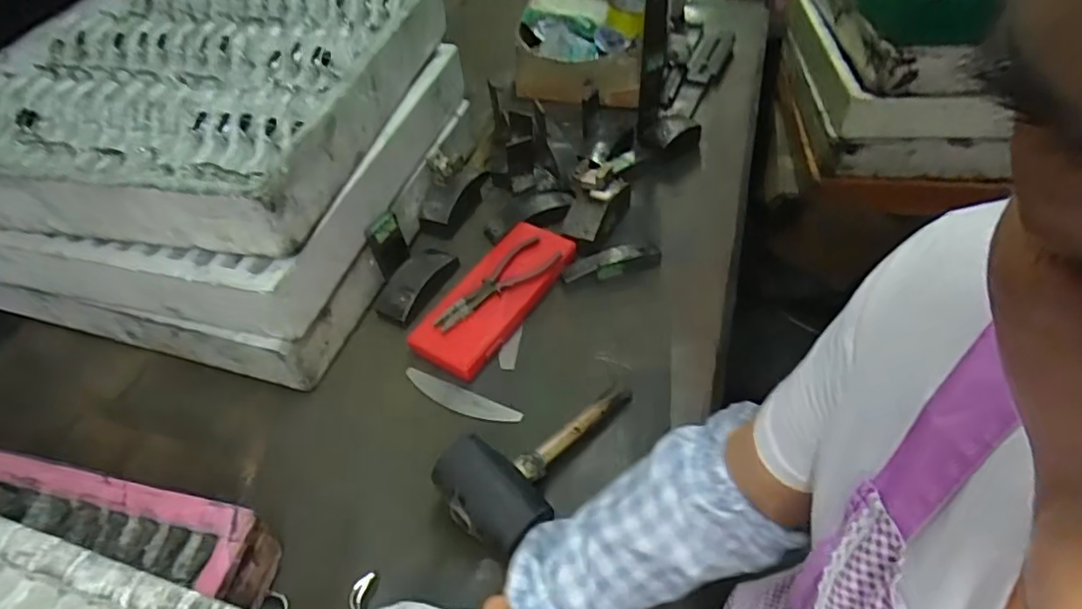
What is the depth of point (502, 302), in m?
0.759
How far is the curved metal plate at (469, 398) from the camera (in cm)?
70.1
